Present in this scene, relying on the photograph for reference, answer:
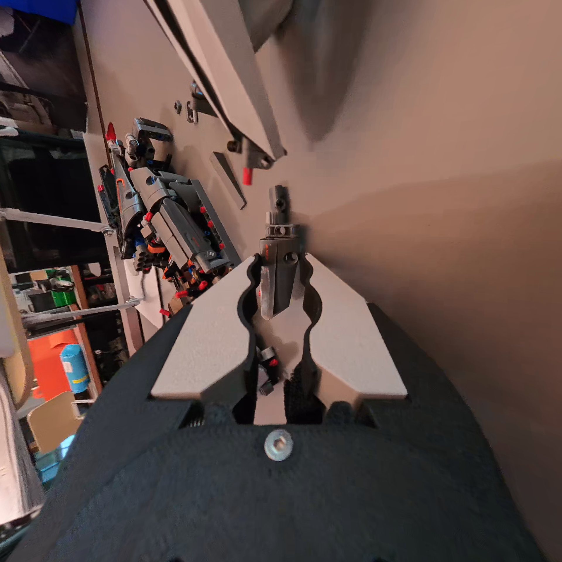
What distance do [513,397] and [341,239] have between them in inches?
3.92

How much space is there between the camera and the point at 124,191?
0.210 meters

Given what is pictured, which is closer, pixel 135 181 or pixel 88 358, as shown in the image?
pixel 135 181

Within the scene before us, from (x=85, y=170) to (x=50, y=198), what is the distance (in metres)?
0.175

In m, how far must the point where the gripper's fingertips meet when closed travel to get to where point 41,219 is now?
0.389

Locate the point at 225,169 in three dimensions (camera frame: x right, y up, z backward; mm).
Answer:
(-43, 87, -183)

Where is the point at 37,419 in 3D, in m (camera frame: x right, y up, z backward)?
(-1.521, -0.860, -1.470)

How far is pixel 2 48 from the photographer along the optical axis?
0.345 metres

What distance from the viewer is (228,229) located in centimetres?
20.6

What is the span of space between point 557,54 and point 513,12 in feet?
0.065

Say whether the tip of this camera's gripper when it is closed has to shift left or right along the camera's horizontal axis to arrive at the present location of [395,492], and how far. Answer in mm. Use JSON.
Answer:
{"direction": "right", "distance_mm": 21}

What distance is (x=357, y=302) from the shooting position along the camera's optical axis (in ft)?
0.309

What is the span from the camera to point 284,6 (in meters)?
0.090

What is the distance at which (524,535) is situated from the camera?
41 mm

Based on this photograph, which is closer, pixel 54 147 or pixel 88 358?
pixel 54 147

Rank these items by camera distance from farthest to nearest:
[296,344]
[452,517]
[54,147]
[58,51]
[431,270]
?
[54,147] > [58,51] > [296,344] > [431,270] > [452,517]

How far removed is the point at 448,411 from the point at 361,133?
0.386 ft

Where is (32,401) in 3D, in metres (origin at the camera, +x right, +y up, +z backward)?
(-1.806, -0.875, -1.717)

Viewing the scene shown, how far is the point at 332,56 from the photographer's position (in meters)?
0.116

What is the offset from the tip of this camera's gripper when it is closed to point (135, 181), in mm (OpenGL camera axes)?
(-127, 71, -53)

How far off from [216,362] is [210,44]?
104 mm

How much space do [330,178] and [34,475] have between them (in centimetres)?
39.7

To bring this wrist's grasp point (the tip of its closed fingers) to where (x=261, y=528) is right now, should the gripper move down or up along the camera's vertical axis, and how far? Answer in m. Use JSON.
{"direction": "down", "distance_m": 0.056}

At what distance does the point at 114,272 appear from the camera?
56.5cm

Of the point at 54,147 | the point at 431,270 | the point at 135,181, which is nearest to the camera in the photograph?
the point at 431,270

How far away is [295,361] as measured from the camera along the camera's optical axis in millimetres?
181

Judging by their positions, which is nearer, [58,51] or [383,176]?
[383,176]
